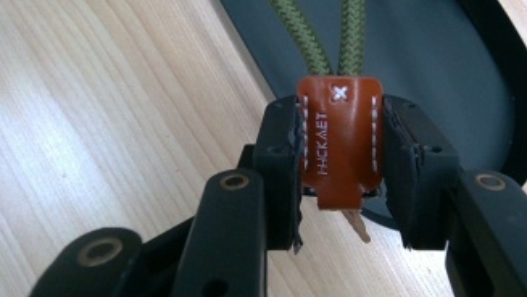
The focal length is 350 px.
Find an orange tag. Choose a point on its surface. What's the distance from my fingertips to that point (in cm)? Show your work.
Where the fingertips would meet: at (338, 125), depth ≈ 11.2 cm
Orange tag: at (340, 100), depth ≈ 9.5 cm
Ahead = object depth − fingertip depth = 9.5 − 11.2 = -1.7 cm
Right of the fingertips ≈ -0.1 cm
Down from the fingertips ≈ -0.8 cm
Distance = √(ahead² + right² + down²) = √((-1.7)² + (-0.1)² + (-0.8)²) = 1.9 cm
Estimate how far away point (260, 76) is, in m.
0.242
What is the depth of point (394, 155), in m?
0.087
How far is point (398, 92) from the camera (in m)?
0.243
